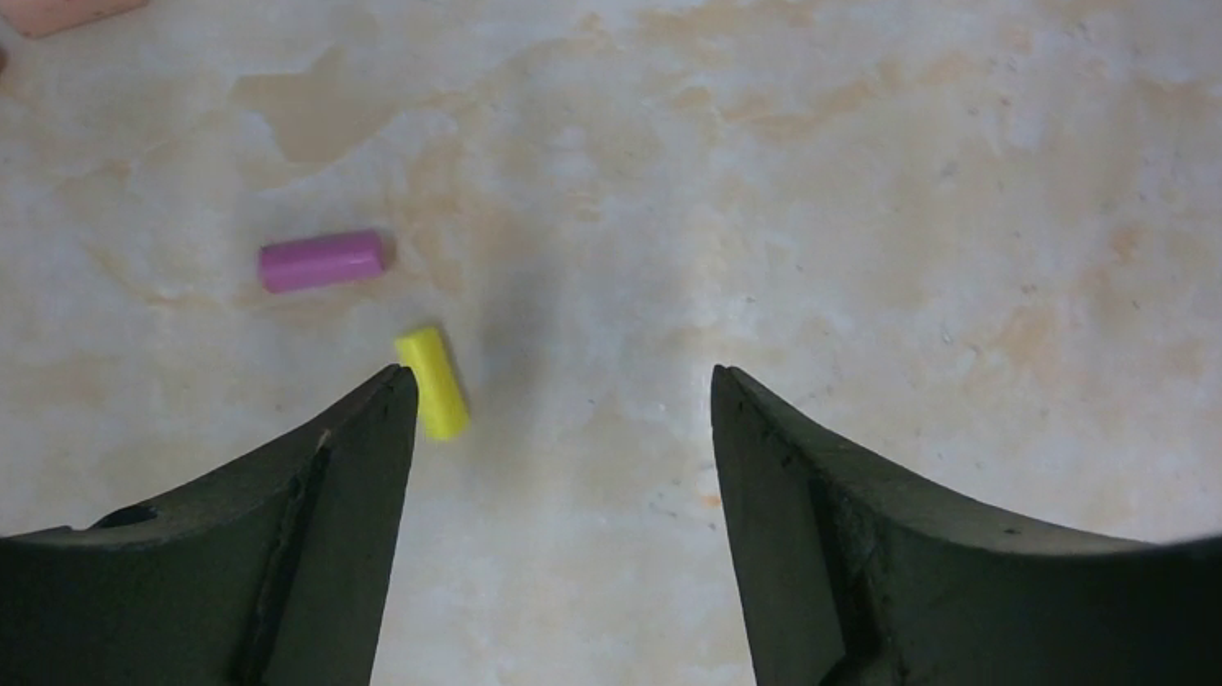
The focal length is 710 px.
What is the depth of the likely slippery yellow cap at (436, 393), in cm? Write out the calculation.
Actual size: about 3.1 cm
Edges: (415, 330), (451, 438)
Size in the image = sqrt((451 - 415)^2 + (438 - 330)^2) = 114 px
Depth = focal length * actual size / size in the image = 710 * 3.1 / 114 = 19.3 cm
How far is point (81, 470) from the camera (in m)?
0.188
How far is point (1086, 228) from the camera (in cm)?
23.0
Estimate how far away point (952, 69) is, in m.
0.217
